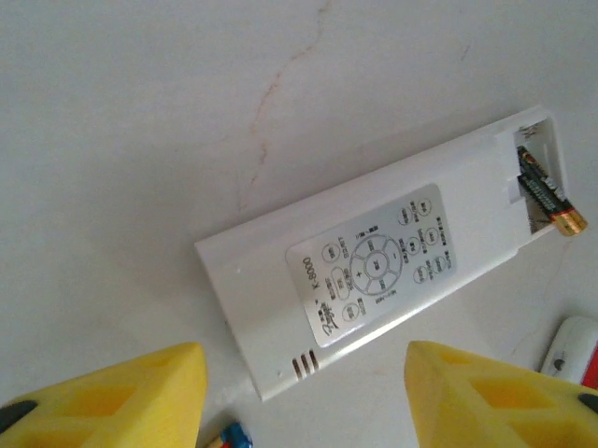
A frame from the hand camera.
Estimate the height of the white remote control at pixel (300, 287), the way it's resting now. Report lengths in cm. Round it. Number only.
2

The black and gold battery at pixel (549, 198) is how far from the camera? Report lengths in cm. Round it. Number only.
15

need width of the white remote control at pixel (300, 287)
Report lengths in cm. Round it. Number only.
5

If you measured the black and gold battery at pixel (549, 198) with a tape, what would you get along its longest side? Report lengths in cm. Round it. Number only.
4

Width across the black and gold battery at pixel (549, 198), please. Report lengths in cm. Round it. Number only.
1

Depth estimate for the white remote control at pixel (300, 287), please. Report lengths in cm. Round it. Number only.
11

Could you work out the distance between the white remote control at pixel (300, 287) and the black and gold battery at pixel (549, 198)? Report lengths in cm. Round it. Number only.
11

